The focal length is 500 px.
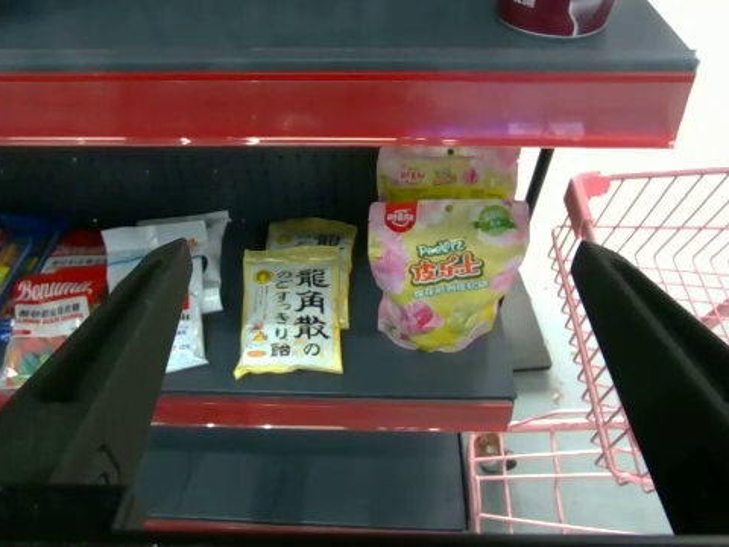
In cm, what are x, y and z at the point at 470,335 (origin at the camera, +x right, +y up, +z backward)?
(12.9, -7.6, -62.6)

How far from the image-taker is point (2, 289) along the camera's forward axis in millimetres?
647

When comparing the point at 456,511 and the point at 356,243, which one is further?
the point at 456,511

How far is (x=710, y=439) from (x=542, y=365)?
3.570 feet

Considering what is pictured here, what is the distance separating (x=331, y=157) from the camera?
2.249 ft

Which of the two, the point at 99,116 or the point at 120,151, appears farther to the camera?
the point at 120,151

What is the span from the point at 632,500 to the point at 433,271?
30.75 inches

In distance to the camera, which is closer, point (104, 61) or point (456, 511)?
point (104, 61)

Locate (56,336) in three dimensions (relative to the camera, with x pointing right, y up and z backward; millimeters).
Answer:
(-385, -79, -605)

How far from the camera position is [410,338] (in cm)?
61.4

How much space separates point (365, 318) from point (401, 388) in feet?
0.358

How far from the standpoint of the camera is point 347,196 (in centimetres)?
72.3

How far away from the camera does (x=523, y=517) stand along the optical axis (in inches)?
37.64

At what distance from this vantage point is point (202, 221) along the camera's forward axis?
684 millimetres

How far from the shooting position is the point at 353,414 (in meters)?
0.590

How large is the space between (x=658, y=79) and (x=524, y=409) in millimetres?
905

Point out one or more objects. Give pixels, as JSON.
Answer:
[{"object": "pink wire cart", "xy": [710, 304]}]

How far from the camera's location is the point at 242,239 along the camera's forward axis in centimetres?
73.6
